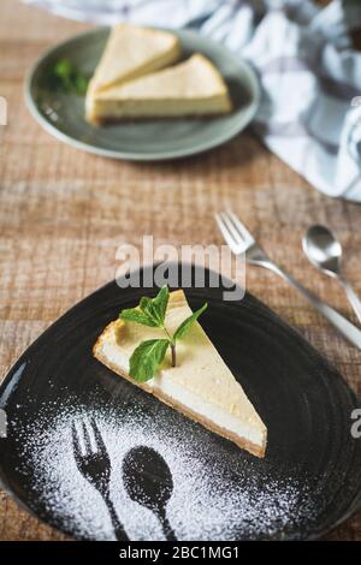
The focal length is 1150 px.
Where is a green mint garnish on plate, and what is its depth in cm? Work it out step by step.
Position in the image: (155, 346)
Endpoints: (141, 381), (167, 287)
Size in pixels = √((167 - 141)² + (381 - 287)²) = 98 px
Real size ≈ 5.8 cm
Distance from the camera = focal length · real size / size in pixels = 1150 · 5.8 / 98 = 68.1 cm
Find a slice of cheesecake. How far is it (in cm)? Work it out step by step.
Position in the image: (189, 376)
Endpoints: (117, 320), (266, 439)
Size in pixels = √((266 - 117)² + (439 - 320)²) = 191 px
Real size ≈ 11.3 cm
Distance from the camera = focal length · real size / size in pixels = 1150 · 11.3 / 191 = 68.0 cm
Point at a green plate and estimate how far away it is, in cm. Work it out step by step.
Position in the image: (138, 131)
Endpoints: (28, 102), (256, 107)
Size in pixels = √((256 - 28)² + (107 - 102)²) = 228 px
Real size ≈ 18.2 cm
Distance from the camera = focal length · real size / size in pixels = 1150 · 18.2 / 228 = 91.8 cm
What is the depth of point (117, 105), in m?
0.919
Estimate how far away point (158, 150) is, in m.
0.883
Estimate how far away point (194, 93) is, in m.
0.921
